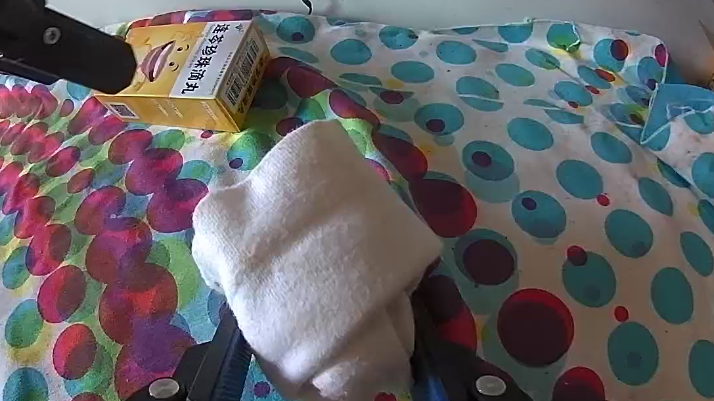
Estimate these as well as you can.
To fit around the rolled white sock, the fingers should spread 2 inches.
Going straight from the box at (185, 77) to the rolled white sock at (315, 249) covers 5 inches.
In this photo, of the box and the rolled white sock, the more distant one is the box.
